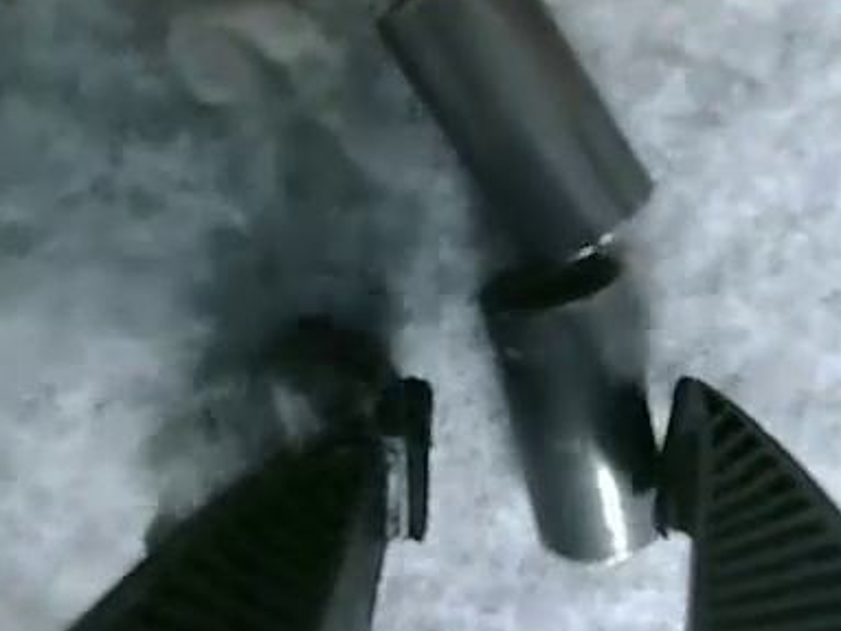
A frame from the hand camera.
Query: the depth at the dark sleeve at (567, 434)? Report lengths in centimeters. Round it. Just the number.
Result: 12
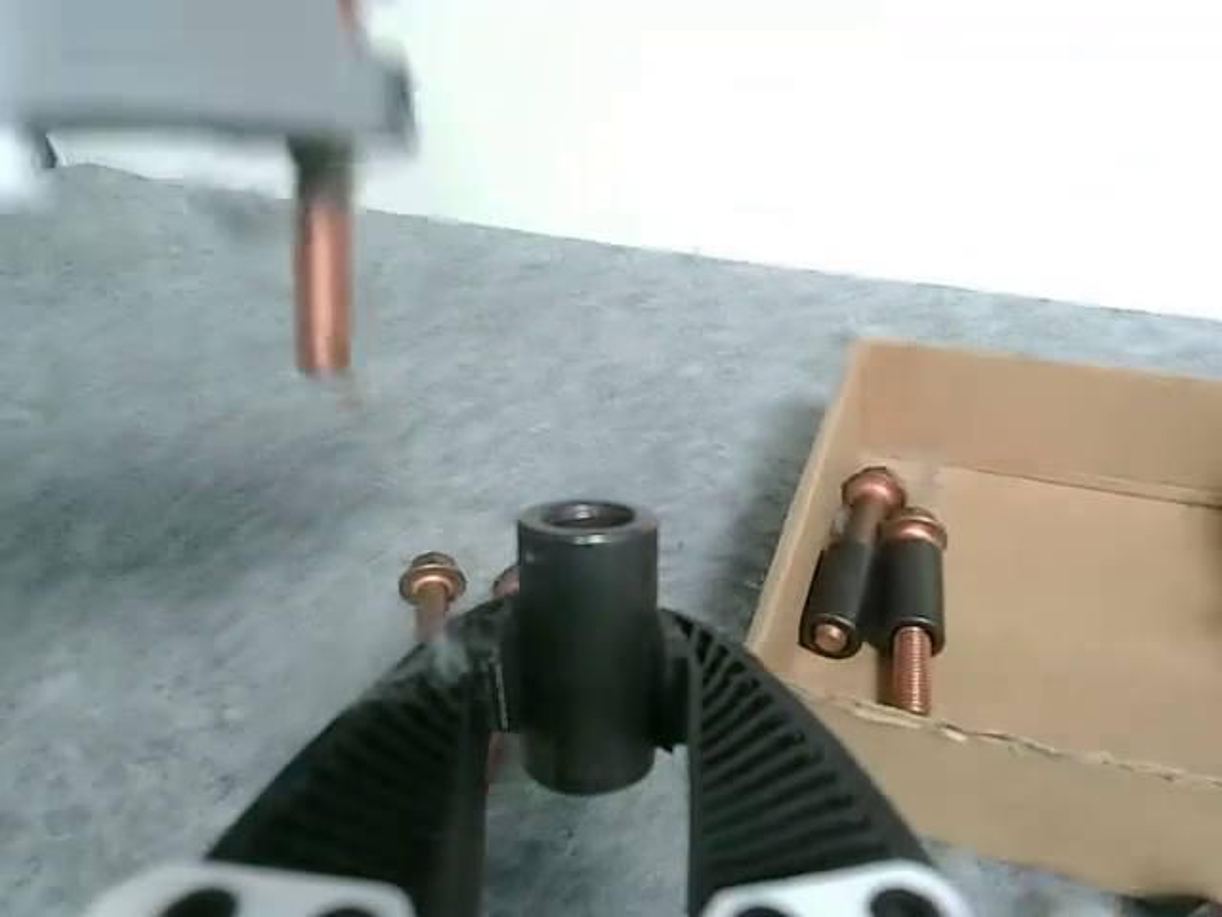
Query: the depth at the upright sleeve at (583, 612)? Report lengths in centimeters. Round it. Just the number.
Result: 11
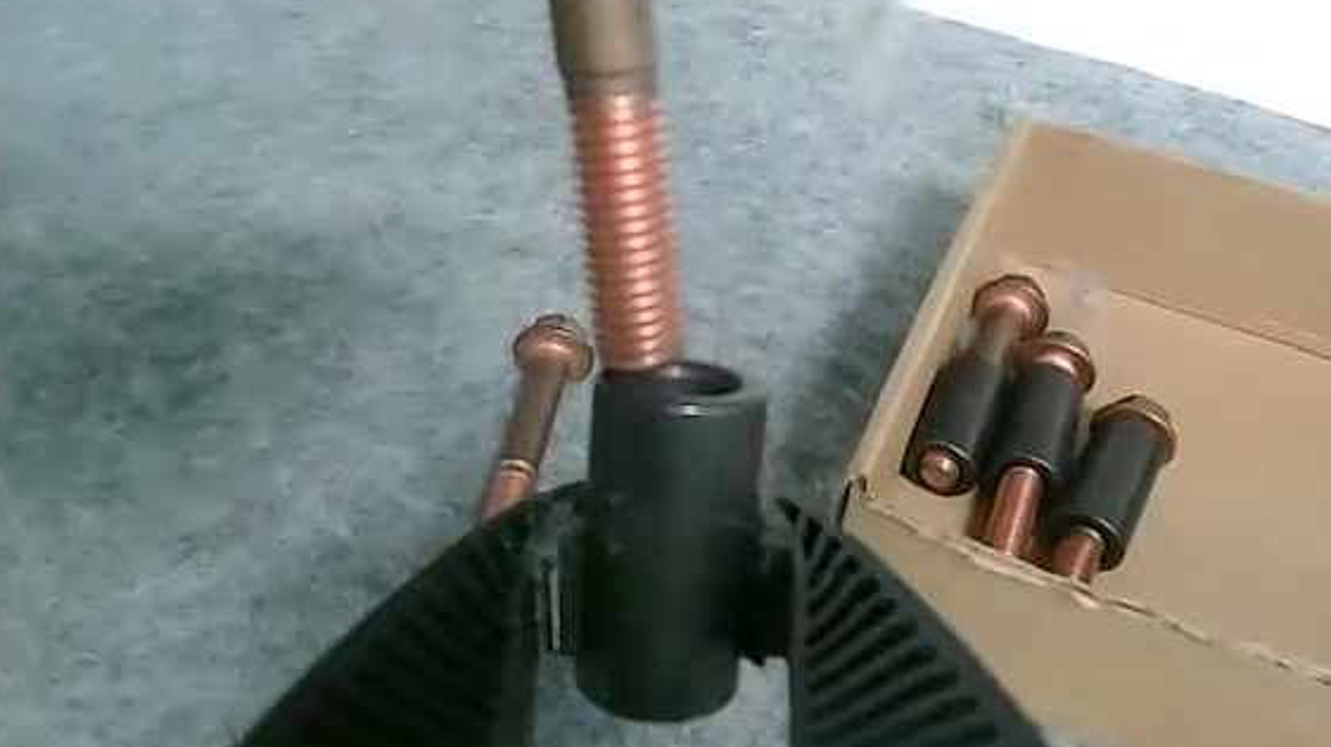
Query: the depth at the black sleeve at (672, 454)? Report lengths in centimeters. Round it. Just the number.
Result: 11
